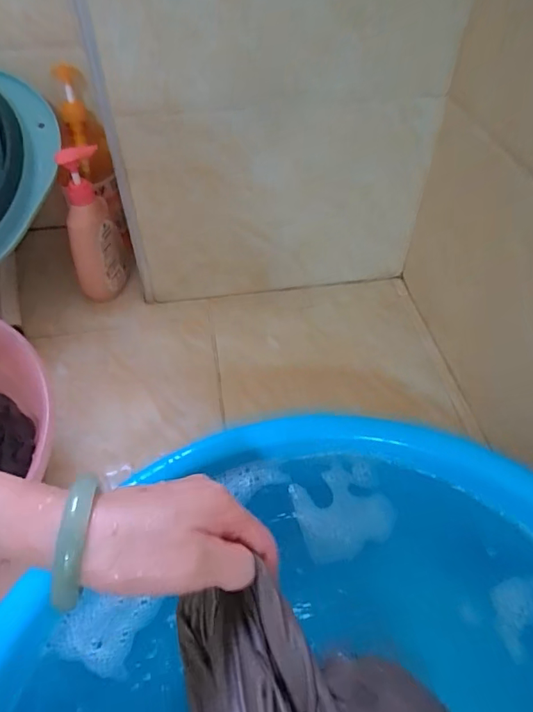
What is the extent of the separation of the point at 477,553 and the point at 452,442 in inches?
3.43

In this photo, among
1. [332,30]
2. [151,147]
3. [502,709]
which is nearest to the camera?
[502,709]

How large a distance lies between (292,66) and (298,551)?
0.505 metres

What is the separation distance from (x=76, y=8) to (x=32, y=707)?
0.727 meters

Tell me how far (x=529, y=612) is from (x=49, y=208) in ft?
2.869

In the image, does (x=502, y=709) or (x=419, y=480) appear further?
(x=419, y=480)

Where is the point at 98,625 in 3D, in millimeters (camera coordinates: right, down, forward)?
(-119, 190, 346)

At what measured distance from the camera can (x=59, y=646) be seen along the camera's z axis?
0.338 m

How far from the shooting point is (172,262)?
2.393 ft

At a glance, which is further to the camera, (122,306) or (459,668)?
(122,306)

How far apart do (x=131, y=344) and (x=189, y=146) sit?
0.278 metres

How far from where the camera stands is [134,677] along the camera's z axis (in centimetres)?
32.9

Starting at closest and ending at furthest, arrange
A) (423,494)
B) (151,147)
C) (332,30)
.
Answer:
(423,494) < (332,30) < (151,147)

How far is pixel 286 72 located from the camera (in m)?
0.552

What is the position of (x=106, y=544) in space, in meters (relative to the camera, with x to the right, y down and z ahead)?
(-0.076, 0.089, 0.232)

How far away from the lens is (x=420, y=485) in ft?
1.314

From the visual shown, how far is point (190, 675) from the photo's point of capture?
0.263m

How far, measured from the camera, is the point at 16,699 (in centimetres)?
31.5

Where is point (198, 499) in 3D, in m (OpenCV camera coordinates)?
(-0.036, 0.075, 0.256)

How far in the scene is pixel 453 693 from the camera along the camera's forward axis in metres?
0.320

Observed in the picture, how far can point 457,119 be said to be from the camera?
22.69 inches

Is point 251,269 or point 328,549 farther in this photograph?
point 251,269

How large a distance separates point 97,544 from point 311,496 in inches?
8.04
